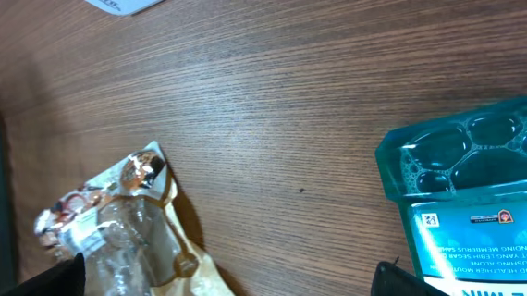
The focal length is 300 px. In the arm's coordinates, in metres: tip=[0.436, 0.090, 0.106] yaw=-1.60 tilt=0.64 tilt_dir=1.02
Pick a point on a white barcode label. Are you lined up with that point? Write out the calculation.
White barcode label: at (84, 236)
Where the gripper would land if lowered straight down: (327, 201)
Gap right in the picture ≈ -0.192 m
Gap up in the picture ≈ -0.048 m
Picture right, in the arm's axes = (cos(yaw), sin(yaw)) = (cos(-1.60), sin(-1.60)) = (-0.029, -1.000)
Picture up, in the arm's axes = (-sin(yaw), cos(yaw)) = (1.000, -0.029)
Move = gap right · picture right + gap up · picture up = -0.192 · (-0.029, -1.000) + (-0.048) · (1.000, -0.029) = (-0.042, 0.193) m
Target = tip + move = (0.436, 0.090) + (-0.042, 0.193) = (0.394, 0.283) m
Distance to move = √((-0.042)² + 0.193²) = 0.198 m
Lined up (within 0.02 m)? 0.198 ≥ 0.02, so no
